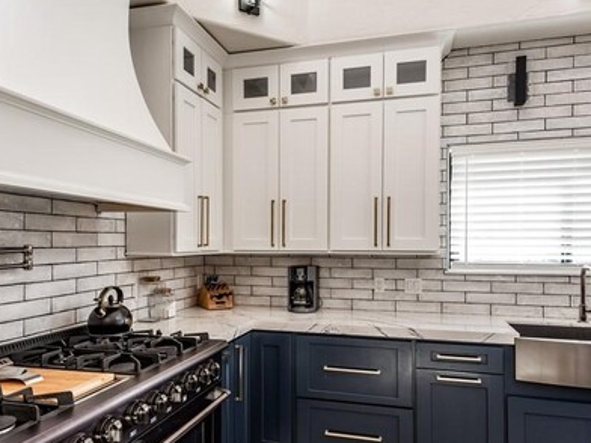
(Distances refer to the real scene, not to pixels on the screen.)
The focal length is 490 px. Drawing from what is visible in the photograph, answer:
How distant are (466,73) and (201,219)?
1978mm

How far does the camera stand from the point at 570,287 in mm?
3033

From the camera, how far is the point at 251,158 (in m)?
3.33

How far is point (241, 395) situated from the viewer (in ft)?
8.98

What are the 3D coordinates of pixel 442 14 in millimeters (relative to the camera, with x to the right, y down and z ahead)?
(868, -1218, 2996)

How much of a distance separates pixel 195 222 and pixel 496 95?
2.09m

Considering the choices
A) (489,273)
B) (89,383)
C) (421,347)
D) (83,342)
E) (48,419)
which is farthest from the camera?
(489,273)

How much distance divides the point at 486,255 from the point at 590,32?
1474mm

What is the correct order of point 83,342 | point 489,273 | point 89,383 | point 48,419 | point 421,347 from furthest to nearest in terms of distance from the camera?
point 489,273 → point 421,347 → point 83,342 → point 89,383 → point 48,419

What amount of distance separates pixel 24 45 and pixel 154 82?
1.21 meters

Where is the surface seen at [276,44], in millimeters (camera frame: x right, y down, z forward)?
(-120, -1111, 3183)

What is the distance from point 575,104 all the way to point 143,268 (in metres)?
2.83

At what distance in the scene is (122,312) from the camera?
2.27 metres

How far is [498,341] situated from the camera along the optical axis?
2545 mm

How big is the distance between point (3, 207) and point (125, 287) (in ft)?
3.06

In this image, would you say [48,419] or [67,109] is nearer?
[48,419]

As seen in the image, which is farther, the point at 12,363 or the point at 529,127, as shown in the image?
the point at 529,127

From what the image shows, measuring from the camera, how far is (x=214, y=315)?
3111mm

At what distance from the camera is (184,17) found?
9.12ft

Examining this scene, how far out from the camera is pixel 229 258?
3.64 m

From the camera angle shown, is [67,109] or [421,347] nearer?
[67,109]

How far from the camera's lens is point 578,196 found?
310cm

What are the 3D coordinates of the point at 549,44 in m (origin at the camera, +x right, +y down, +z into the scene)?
(1.59, -1.10, 3.16)
